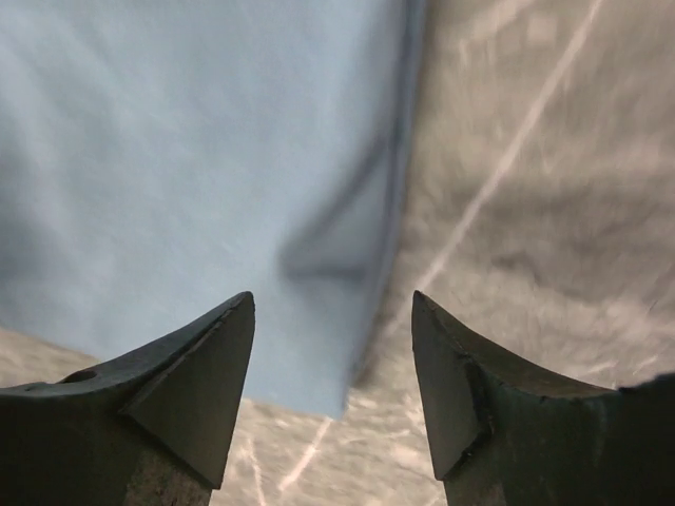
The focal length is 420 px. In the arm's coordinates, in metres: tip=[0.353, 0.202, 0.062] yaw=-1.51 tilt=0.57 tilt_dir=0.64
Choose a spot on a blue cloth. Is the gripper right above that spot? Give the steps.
Blue cloth: pixel (203, 152)
Where the gripper would land: (368, 255)
Gap right in the picture ≈ -0.081 m
Gap up in the picture ≈ 0.042 m
Picture right, in the arm's axes = (cos(yaw), sin(yaw)) = (cos(-1.51), sin(-1.51)) = (0.061, -0.998)
Picture up, in the arm's axes = (-sin(yaw), cos(yaw)) = (0.998, 0.061)
Move = gap right × picture right + gap up × picture up = -0.081 × (0.061, -0.998) + 0.042 × (0.998, 0.061) = (0.037, 0.083) m
Target = tip + move = (0.353, 0.202) + (0.037, 0.083) = (0.390, 0.285) m
Length of the move = √(0.037² + 0.083²) = 0.091 m
Lined up (within 0.02 m)? 0.091 ≥ 0.02, so no
